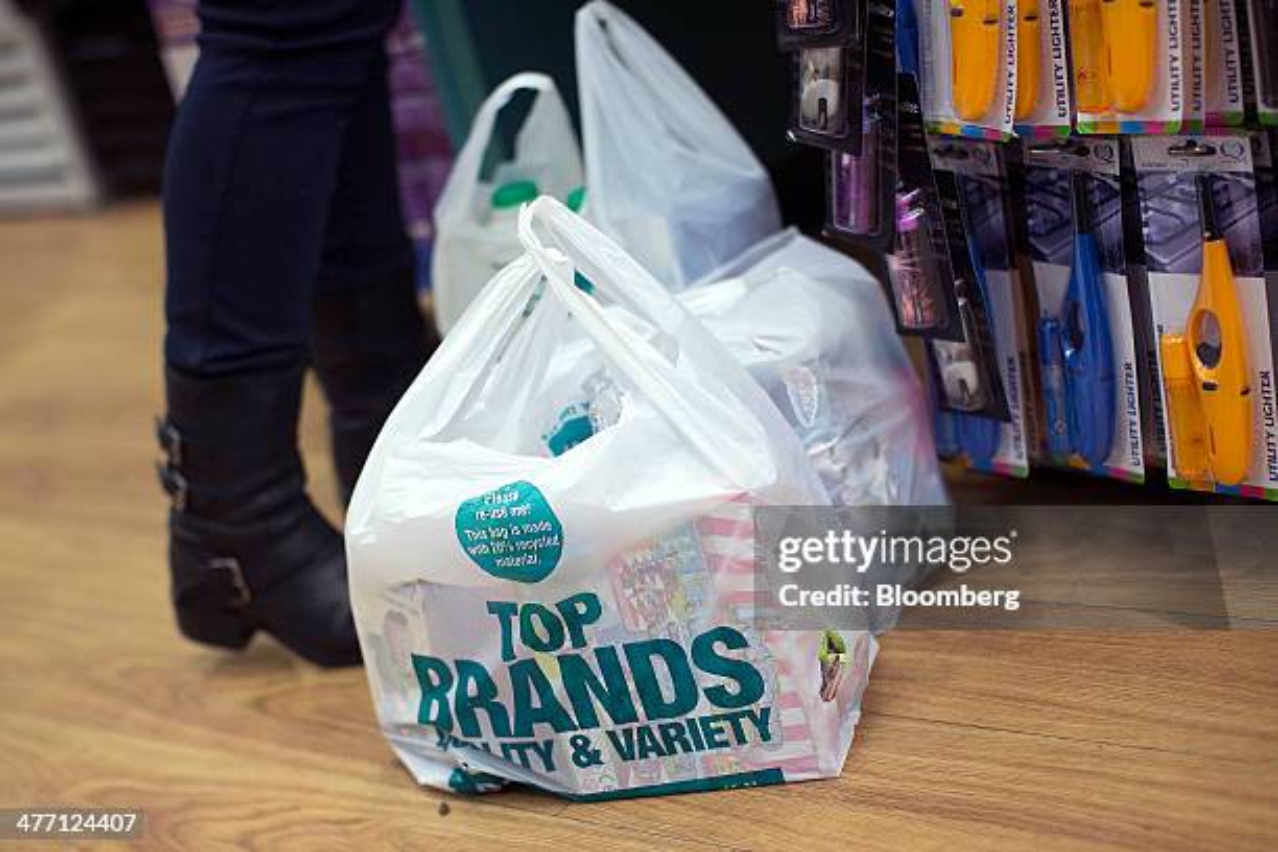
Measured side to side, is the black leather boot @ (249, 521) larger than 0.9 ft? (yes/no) No
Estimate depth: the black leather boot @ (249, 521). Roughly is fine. Approximately 7 ft
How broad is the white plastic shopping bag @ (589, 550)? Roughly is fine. Approximately 1 ft
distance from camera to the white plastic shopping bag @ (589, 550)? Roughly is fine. Approximately 6 ft
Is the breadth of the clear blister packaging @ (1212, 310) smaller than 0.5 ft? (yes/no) Yes
